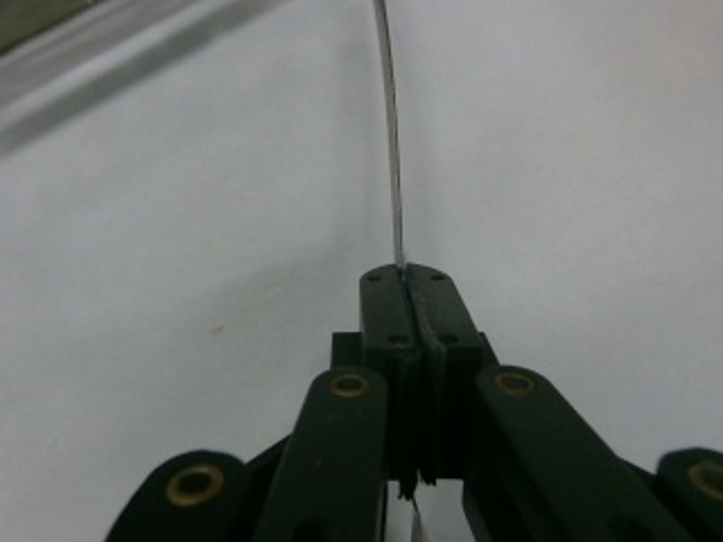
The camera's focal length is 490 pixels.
Need the farther of point (7, 321) and point (419, 335) from the camera.
=> Point (7, 321)
For this image, determine the depth of point (249, 245). I need it in centimeters.
=> Around 12.7cm
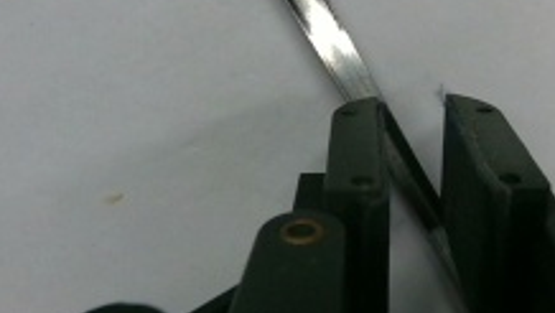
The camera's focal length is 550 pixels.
For this image, determine the depth of point (21, 161). I need it in centimeters.
=> Around 11.9cm
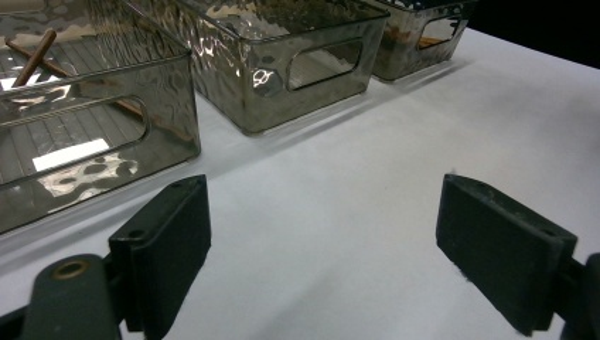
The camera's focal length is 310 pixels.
For this image, determine the depth of point (222, 122). I need it in centimeters.
=> Around 25.7cm
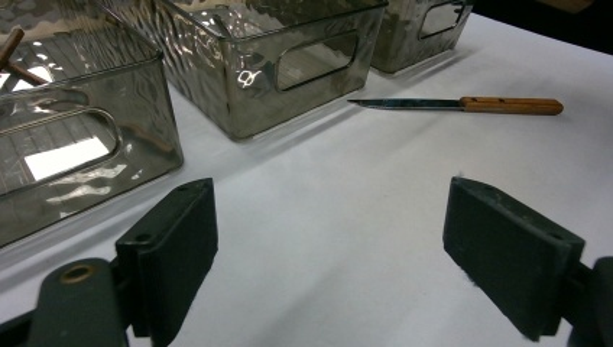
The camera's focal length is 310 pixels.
For this image, determine the depth of point (473, 243). I need it in centimeters.
=> Around 8.6cm
